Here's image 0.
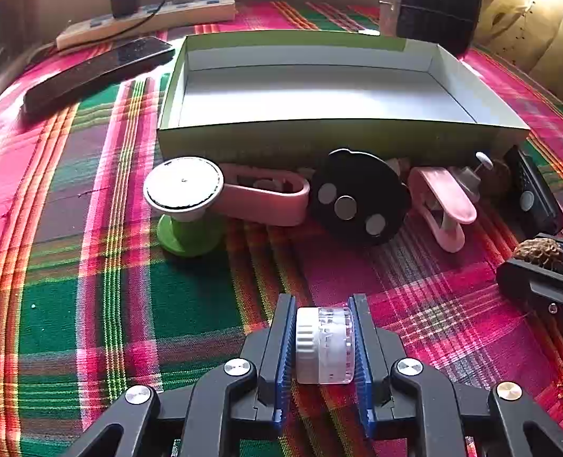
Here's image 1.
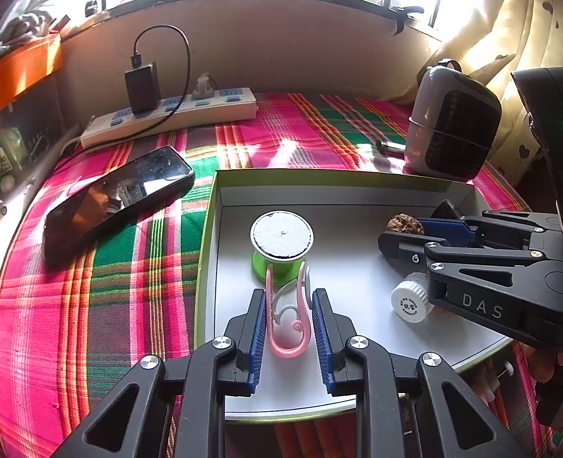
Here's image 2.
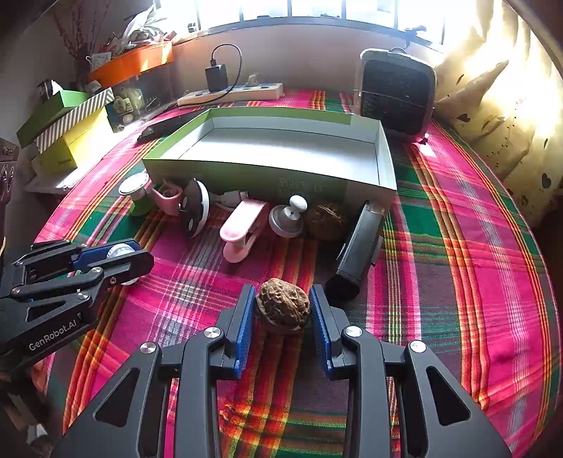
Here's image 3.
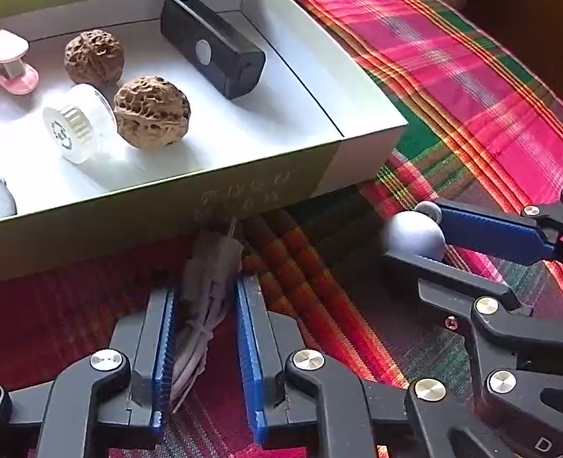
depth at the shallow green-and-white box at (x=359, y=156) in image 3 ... 15.0 centimeters
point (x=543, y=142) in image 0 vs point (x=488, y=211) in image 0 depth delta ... 6.4 centimeters
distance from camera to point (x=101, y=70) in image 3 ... 15.2 centimeters
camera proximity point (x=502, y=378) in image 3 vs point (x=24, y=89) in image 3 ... point (x=502, y=378) in image 3
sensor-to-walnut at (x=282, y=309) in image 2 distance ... 9.8 centimeters
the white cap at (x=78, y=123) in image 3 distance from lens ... 12.3 centimeters
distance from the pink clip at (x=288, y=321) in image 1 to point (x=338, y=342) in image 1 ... 4.9 centimeters
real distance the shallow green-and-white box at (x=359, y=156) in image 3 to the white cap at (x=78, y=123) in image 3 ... 10.5 centimeters
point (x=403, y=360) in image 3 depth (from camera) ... 13.7 centimeters
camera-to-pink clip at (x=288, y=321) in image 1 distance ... 12.1 centimeters
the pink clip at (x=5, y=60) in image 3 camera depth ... 13.0 centimeters
